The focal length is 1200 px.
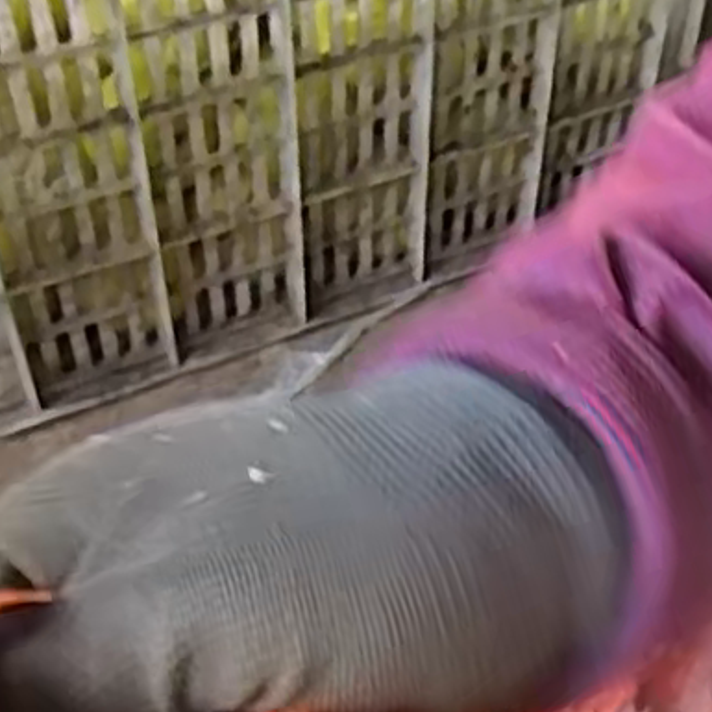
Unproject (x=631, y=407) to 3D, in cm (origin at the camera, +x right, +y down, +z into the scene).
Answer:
(4.4, 0.8, 19.0)

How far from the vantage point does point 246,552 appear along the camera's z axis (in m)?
0.165

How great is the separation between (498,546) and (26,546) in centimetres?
6.8

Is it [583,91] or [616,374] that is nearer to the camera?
[616,374]

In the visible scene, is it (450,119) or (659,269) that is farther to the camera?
(450,119)

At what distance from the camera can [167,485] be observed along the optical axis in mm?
171

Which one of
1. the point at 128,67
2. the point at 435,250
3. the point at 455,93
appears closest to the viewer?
the point at 128,67

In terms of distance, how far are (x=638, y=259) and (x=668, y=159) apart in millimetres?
39

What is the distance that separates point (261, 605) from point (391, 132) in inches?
22.19

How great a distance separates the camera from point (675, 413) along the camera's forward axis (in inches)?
7.66

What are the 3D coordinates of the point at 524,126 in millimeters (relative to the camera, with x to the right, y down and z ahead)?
(105, -143, 743)

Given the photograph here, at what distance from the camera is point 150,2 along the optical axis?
1.892 feet

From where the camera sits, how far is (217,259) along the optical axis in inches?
27.19

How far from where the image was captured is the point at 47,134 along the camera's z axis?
1.919ft

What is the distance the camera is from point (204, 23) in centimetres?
58.3

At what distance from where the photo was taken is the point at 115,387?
0.703m

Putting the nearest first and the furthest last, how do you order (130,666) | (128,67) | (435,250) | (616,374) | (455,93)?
(130,666)
(616,374)
(128,67)
(455,93)
(435,250)

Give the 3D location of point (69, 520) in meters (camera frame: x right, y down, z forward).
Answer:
(-0.042, 0.024, 0.177)

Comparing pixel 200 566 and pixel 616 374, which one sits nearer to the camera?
pixel 200 566

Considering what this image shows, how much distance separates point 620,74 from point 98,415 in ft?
1.264

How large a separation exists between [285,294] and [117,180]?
155mm

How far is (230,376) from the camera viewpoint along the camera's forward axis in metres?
0.728

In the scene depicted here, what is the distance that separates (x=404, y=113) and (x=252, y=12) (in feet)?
0.447
